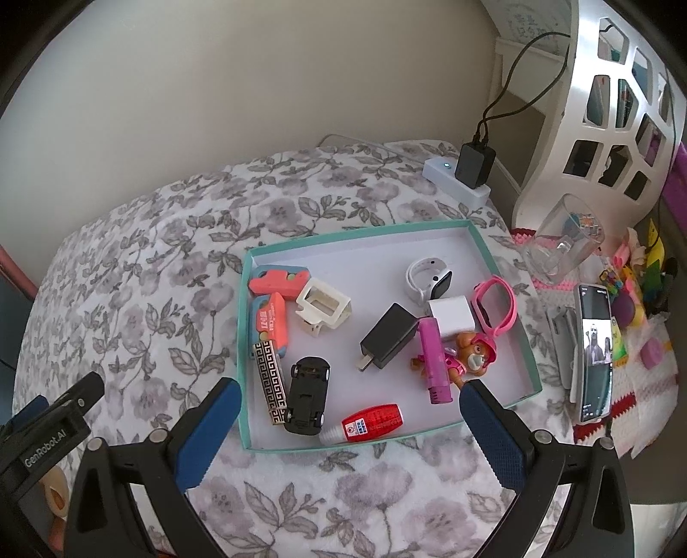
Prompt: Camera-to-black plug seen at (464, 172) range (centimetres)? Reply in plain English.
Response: About 33.7 centimeters.

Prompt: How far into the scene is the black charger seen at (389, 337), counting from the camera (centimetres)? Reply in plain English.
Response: Around 23.1 centimeters.

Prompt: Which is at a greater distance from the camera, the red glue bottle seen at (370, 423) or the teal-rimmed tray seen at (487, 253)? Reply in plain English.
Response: The teal-rimmed tray sits farther back.

